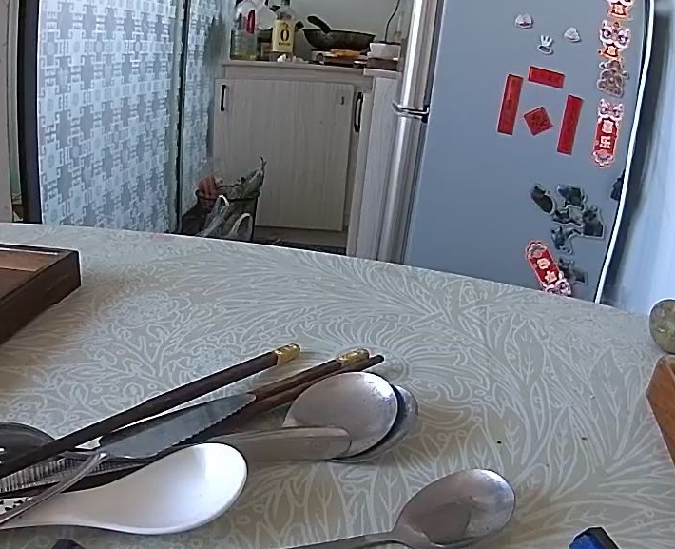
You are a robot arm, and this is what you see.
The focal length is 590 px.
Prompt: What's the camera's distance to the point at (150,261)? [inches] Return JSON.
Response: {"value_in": 19.4}

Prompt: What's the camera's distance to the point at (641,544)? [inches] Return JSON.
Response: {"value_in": 8.7}

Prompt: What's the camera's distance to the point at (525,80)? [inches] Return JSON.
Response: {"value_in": 35.0}

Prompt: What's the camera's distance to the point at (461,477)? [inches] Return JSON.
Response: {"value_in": 9.1}

